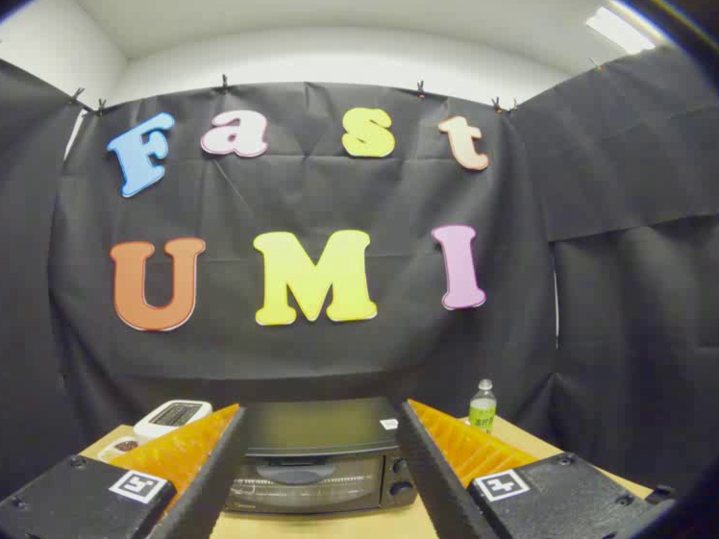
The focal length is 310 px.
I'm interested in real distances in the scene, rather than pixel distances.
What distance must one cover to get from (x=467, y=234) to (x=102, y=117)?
1705 millimetres

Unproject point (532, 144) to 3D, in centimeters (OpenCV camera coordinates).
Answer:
(81.5, -67.6, 119.8)

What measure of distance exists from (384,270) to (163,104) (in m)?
1.270

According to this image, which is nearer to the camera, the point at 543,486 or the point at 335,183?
the point at 543,486

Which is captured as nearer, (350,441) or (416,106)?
(350,441)

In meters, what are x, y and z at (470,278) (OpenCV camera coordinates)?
(0.366, 0.027, 0.994)

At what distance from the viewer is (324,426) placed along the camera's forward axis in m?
0.449

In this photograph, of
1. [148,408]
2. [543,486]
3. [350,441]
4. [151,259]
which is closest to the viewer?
[543,486]

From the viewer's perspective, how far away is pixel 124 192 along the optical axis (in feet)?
2.858

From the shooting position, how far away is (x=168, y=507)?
4.9 cm

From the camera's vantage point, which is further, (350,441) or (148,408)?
(148,408)

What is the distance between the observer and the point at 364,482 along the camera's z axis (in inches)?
13.99

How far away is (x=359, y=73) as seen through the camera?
127.6 cm

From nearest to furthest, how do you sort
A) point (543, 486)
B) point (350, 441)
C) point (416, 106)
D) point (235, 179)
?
point (543, 486) < point (350, 441) < point (235, 179) < point (416, 106)

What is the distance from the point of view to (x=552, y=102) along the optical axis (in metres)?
1.023

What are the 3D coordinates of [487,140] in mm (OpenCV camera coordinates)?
(601, -683, 1254)

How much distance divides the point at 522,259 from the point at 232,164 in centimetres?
112.0

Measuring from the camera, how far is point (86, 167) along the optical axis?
84.6 centimetres

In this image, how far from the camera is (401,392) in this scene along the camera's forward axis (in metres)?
0.867

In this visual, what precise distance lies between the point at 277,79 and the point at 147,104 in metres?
0.616

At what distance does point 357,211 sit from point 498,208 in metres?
0.558

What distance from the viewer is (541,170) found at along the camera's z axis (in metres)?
1.155

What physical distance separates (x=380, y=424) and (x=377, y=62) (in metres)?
1.784
